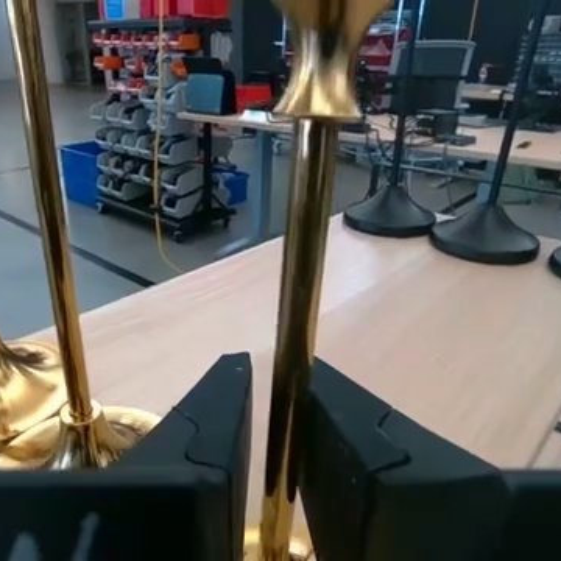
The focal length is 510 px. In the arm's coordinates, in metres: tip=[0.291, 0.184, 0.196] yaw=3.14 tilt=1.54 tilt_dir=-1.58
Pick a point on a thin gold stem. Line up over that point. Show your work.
Thin gold stem: pixel (296, 312)
Where the gripper would land: (257, 559)
Error right in the image ≈ 0.000 m
Error up in the image ≈ -0.025 m (as if seen from straight overhead; perspective puts the point's pixel above the landing spot)
Image right, in the arm's axes = (cos(yaw), sin(yaw)) = (cos(3.14), sin(3.14)) = (-1.000, 0.002)
Image up, in the arm's axes = (-sin(yaw), cos(yaw)) = (-0.002, -1.000)
Move = error right × image right + error up × image up = 0.000 × (-1.000, 0.002) + (-0.025) × (-0.002, -1.000) = (0.000, 0.025) m
Target = tip + move = (0.291, 0.184) + (0.000, 0.025) = (0.291, 0.209) m
Distance to move = √(0.000² + 0.025²) = 0.025 m
Lined up already (within 0.02 m)? 0.025 ≥ 0.02, so no
